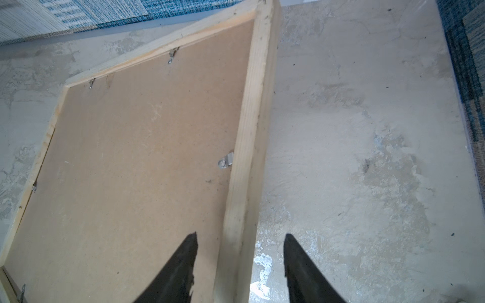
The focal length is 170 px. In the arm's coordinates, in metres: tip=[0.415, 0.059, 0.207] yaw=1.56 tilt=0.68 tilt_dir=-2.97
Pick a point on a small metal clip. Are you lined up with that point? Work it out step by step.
Small metal clip: at (224, 162)
Going straight down, the gripper lands at: (238, 246)
Gap right in the picture ≈ -0.014 m
Gap up in the picture ≈ 0.048 m
Picture right, in the arm's axes = (cos(yaw), sin(yaw)) = (cos(1.56), sin(1.56)) = (0.011, 1.000)
Picture up, in the arm's axes = (-sin(yaw), cos(yaw)) = (-1.000, 0.011)
Move = gap right * picture right + gap up * picture up = -0.014 * (0.011, 1.000) + 0.048 * (-1.000, 0.011) = (-0.048, -0.013) m
Target = tip + move = (0.415, 0.059) + (-0.048, -0.013) = (0.367, 0.046) m
Length of the move = sqrt((-0.048)^2 + (-0.013)^2) = 0.050 m
Lined up (within 0.02 m)? 0.050 >= 0.02, so no
